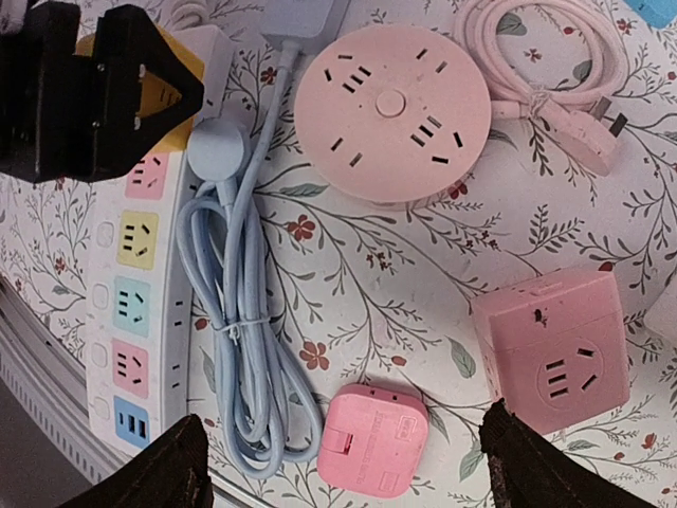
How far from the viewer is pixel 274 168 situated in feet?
0.69

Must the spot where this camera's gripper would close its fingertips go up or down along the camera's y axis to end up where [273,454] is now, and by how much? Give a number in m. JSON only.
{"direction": "down", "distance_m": 0.062}

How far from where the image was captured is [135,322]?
196mm

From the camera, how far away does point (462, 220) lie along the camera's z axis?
7.34 inches

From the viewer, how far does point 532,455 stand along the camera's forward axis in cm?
6.5

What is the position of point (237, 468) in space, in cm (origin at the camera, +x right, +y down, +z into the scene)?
(-7.1, 15.0, 21.3)

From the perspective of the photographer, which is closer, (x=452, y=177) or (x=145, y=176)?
(x=452, y=177)

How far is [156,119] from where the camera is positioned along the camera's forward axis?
137 mm

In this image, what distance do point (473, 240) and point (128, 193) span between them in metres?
0.21

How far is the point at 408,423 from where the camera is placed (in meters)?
0.17

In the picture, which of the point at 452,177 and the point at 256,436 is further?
the point at 256,436

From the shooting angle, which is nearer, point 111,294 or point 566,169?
point 566,169

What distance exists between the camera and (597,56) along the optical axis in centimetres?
16.3

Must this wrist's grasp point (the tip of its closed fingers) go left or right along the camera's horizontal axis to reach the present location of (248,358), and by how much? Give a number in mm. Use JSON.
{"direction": "left", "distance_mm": 56}

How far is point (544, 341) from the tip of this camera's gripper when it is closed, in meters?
0.08

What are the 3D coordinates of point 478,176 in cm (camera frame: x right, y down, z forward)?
(7.5, -4.1, 18.5)

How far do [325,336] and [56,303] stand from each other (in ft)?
0.83

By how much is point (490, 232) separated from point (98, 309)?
249 millimetres

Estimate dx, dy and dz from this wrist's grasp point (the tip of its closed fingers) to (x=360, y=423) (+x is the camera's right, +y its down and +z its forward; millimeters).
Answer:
(9, 40, 87)

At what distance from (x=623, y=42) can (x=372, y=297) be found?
24.2 cm

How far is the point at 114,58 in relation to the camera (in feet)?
0.32

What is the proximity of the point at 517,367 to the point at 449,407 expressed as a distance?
0.248ft

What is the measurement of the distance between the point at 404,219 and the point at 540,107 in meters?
0.10

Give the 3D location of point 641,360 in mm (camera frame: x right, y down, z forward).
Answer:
(183, 66, 159)

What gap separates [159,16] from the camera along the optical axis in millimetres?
238
